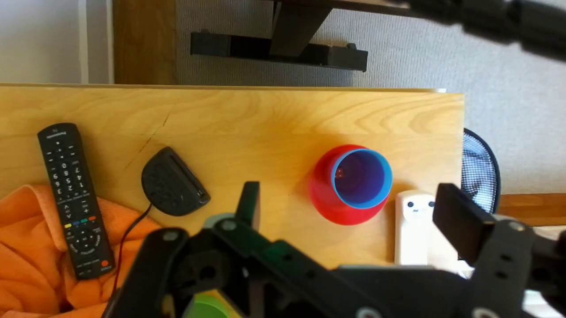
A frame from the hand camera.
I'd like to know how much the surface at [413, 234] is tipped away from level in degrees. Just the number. 14
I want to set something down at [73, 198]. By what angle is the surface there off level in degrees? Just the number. 10
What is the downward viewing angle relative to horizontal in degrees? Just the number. 82
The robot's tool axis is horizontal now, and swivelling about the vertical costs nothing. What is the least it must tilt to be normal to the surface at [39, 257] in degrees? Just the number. 71
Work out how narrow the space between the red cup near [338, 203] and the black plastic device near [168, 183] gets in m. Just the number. 0.147
